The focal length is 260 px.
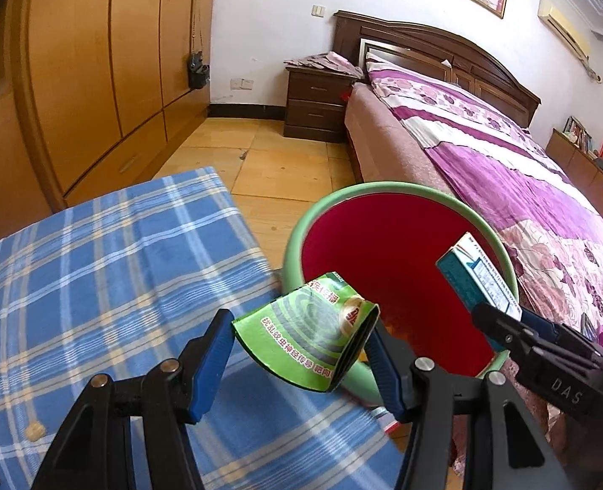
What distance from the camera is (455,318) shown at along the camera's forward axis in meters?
0.288

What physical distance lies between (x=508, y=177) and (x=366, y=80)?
48.68 inches

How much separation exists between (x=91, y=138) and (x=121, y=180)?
0.274 metres

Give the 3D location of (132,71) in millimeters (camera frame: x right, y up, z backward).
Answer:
(-706, 728, -730)

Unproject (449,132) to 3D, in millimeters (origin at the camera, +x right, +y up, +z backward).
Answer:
(585, 448, -839)

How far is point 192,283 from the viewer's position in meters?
0.205

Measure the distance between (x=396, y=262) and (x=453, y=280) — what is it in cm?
19.6

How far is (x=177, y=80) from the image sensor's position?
115.8 centimetres

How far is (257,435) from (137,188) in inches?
12.34

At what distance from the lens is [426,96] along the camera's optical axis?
1.268 meters

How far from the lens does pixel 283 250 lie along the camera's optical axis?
3.323ft

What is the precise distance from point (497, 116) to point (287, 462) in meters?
2.270

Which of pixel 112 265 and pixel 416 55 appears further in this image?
pixel 416 55

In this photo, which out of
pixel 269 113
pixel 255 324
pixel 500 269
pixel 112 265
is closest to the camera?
pixel 255 324

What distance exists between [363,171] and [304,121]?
731 millimetres

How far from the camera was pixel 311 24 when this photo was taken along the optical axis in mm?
1369

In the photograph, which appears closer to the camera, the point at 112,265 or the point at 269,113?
the point at 112,265

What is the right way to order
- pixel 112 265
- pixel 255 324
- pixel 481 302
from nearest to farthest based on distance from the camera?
pixel 255 324 < pixel 481 302 < pixel 112 265

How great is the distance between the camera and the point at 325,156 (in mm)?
1583

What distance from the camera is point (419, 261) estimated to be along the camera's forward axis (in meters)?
0.333

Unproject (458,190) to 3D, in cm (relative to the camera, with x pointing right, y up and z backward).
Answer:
(39.9, 14.1, -56.5)

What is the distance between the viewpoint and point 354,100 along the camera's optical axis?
1.338 m

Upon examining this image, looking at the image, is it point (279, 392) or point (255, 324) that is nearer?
point (255, 324)
